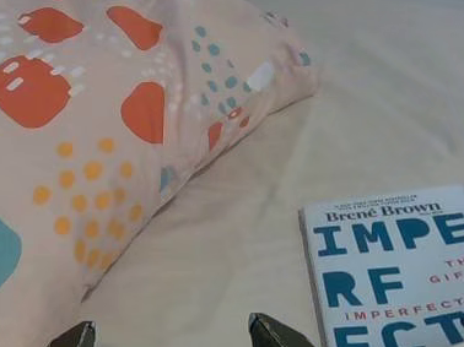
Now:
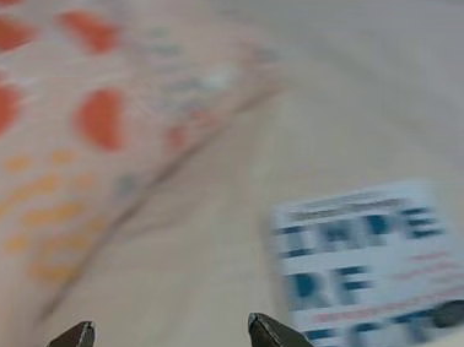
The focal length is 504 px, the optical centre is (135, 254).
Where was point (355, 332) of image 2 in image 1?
[389, 331]
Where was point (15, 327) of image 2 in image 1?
[57, 307]
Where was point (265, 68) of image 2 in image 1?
[302, 70]
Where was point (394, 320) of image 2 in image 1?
[430, 320]
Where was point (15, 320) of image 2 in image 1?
[58, 300]
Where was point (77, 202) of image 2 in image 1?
[120, 191]
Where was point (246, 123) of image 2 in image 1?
[281, 124]
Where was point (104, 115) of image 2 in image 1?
[148, 108]
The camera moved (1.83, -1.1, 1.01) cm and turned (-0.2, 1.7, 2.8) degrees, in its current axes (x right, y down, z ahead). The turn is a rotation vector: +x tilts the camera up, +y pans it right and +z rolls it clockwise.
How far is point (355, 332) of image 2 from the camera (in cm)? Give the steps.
In image 1: (389, 331)
Lens distortion: small
Without the rotation = (389, 331) rotated by (0.2, -1.7, -2.8) degrees = (374, 316)
Disparity in x = 374 - 355 = 19 px
Pixels from centre = 374 - 135 = 239 px
Depth = (focal length * move right - pixels from centre * move ahead) / disparity = (504 * 1.83 - 239 * 1.01) / 19 = (922.32 - 241.39) / 19 = 680.93 / 19 = 35.8 cm
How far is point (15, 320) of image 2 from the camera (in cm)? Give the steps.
In image 1: (58, 300)
Lens distortion: small
Without the rotation = (58, 300) rotated by (0.2, -1.7, -2.8) degrees = (45, 303)
Disparity in x = 45 - 15 = 30 px
Pixels from centre = 45 - 135 = -90 px
Depth = (focal length * move right - pixels from centre * move ahead) / disparity = (504 * 1.83 - (-90) * 1.01) / 30 = (922.32 - (-90.9)) / 30 = 1013.22 / 30 = 33.8 cm
